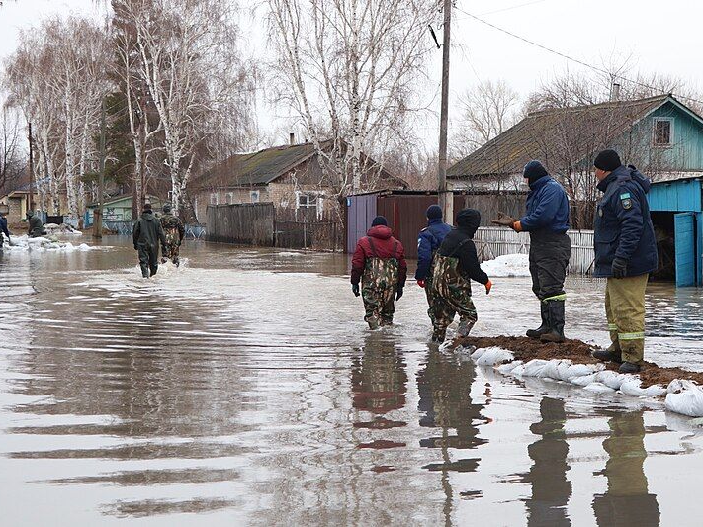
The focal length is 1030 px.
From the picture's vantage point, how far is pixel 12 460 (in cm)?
588

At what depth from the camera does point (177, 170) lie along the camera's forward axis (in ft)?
169

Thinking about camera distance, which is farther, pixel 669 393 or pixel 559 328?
pixel 559 328

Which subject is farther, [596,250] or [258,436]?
[596,250]

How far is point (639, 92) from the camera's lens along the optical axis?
3706 centimetres

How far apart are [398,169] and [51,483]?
5045 centimetres

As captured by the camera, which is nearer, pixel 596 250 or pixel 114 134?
pixel 596 250

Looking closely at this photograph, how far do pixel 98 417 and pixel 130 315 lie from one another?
7.70 m

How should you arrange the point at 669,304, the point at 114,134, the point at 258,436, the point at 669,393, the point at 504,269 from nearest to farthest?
1. the point at 258,436
2. the point at 669,393
3. the point at 669,304
4. the point at 504,269
5. the point at 114,134

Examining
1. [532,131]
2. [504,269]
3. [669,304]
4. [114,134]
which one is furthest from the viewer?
[114,134]

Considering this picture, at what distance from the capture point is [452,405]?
25.4ft

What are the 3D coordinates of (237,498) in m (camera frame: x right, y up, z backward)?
(-0.56, -1.16, -5.08)

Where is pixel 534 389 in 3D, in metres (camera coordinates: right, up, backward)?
(1.52, -1.04, -8.59)

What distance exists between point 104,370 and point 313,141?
29537mm

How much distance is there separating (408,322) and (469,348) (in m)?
3.43

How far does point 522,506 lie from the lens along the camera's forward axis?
4967mm

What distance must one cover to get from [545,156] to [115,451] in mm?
24204

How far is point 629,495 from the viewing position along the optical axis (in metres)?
5.16

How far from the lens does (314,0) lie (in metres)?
36.9

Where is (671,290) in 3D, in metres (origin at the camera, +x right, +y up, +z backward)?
(6.02, -0.50, -19.48)

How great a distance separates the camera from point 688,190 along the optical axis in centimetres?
2060

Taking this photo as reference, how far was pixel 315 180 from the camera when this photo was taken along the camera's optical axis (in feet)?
200

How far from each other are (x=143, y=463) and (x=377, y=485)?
138 cm
